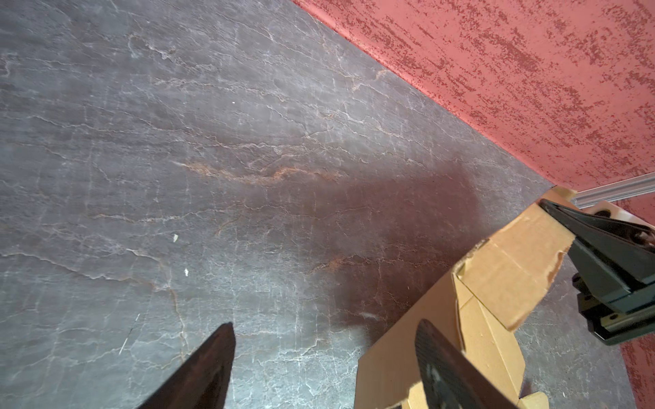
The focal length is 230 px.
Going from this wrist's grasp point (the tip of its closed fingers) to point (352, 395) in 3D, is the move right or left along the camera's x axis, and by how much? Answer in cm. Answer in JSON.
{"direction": "right", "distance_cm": 2.8}

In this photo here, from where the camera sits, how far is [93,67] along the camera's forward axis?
20.9 cm

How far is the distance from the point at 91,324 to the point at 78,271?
0.04 meters

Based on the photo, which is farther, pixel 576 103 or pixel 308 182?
pixel 576 103

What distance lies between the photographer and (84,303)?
162mm

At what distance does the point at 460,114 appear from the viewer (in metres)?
0.51

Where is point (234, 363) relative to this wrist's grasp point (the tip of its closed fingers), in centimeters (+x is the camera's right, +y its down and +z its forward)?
(-7.4, 7.4, 9.7)

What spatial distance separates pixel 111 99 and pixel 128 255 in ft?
0.44

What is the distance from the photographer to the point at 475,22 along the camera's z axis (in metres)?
0.36

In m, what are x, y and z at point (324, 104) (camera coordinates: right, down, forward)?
(-0.001, -0.129, 0.324)

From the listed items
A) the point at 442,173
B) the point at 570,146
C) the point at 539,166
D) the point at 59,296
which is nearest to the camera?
the point at 59,296

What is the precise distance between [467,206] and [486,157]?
15.5 cm

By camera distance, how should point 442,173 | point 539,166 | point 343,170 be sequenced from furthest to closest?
point 539,166 → point 442,173 → point 343,170

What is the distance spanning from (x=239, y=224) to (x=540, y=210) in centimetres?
27.7

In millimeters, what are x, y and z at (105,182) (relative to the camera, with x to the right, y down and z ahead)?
(-179, -16, 188)

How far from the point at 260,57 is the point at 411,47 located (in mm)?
279

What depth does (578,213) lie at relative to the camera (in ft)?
0.68

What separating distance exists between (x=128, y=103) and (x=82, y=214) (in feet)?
0.33

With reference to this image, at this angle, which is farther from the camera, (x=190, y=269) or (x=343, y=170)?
(x=343, y=170)

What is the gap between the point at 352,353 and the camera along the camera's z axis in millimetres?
237

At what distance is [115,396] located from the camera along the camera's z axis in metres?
0.16

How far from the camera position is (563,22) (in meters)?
0.34

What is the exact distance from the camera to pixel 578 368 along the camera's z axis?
40.9 cm

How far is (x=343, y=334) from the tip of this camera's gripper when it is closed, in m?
0.17

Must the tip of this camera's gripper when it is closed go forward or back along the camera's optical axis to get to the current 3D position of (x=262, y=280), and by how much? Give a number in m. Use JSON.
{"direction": "forward", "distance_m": 0.125}

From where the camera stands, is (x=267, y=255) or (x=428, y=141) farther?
(x=428, y=141)

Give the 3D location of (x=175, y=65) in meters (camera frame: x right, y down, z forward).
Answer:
(-0.159, -0.136, 0.244)
